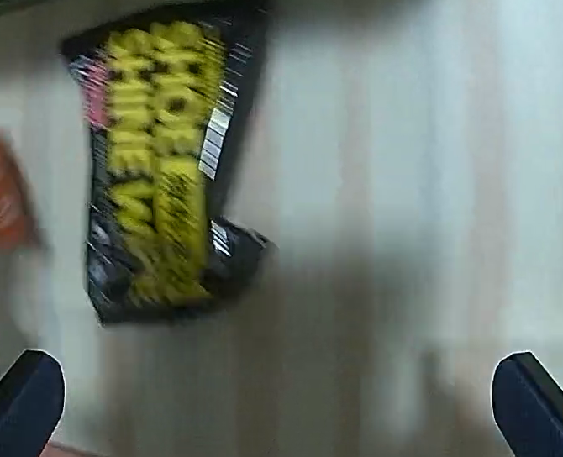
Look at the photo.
closest between the surface at [460, 139] and the surface at [58, 60]: The surface at [460, 139]
which farther the surface at [74, 390] or the surface at [3, 210]: The surface at [74, 390]
camera distance difference the surface at [140, 412] vs the surface at [359, 171]: 1.3 in
